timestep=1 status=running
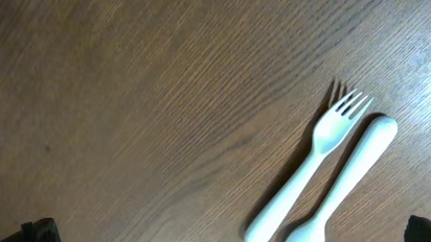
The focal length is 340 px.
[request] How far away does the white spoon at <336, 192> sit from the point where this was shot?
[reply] 27.5 cm.
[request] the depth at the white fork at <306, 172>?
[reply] 26.5 cm.
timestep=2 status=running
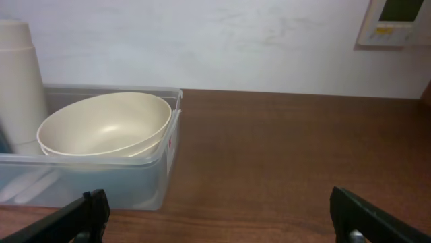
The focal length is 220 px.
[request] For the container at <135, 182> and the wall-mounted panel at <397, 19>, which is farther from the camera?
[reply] The wall-mounted panel.
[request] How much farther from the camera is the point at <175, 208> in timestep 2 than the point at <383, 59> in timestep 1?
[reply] 4.7 cm.
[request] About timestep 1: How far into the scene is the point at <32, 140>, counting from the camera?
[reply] 27.0 cm.
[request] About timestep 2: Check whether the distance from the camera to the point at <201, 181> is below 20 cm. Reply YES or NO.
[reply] NO.
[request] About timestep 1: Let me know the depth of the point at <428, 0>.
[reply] 22.3 cm.
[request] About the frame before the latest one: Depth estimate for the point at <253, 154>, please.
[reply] 27.0 cm.
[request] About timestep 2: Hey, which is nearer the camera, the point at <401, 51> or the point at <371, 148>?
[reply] The point at <371, 148>.
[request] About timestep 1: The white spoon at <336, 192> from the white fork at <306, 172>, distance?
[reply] 3.5 cm.
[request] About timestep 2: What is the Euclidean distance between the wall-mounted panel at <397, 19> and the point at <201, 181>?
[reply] 57.7 cm.
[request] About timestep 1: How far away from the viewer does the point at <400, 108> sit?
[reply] 25.2 cm.
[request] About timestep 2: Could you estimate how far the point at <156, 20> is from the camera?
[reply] 55.0 cm.
